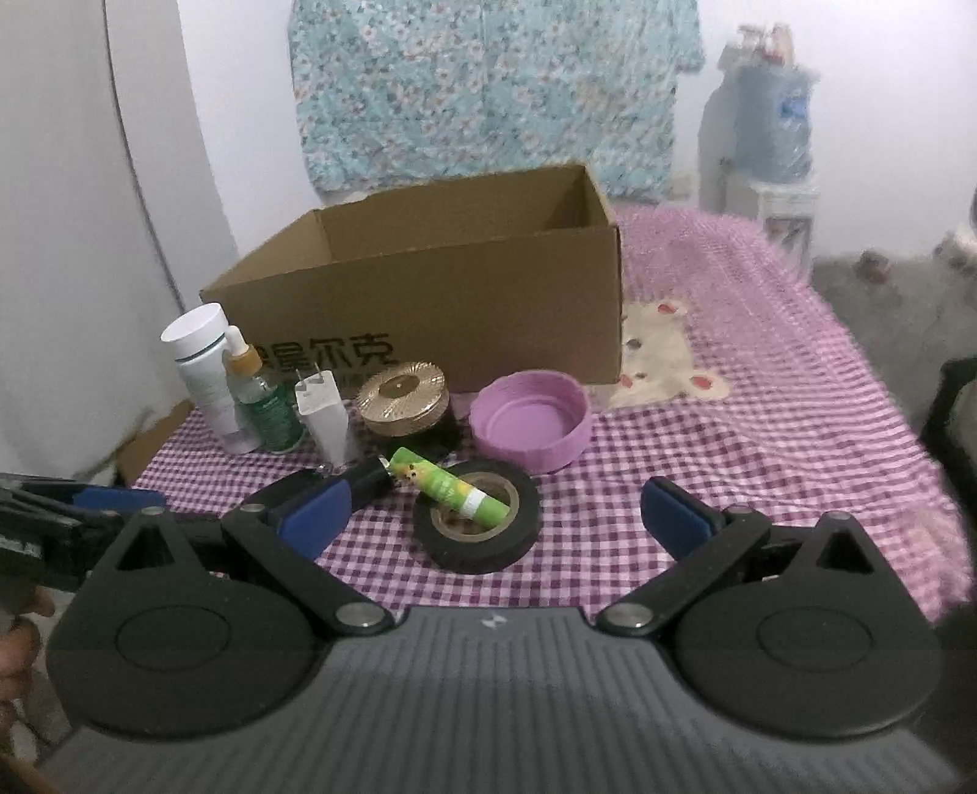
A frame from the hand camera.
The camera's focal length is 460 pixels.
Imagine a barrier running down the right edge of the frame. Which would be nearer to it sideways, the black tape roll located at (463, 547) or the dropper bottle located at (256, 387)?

the black tape roll

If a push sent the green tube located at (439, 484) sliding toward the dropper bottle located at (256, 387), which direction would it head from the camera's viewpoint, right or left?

left

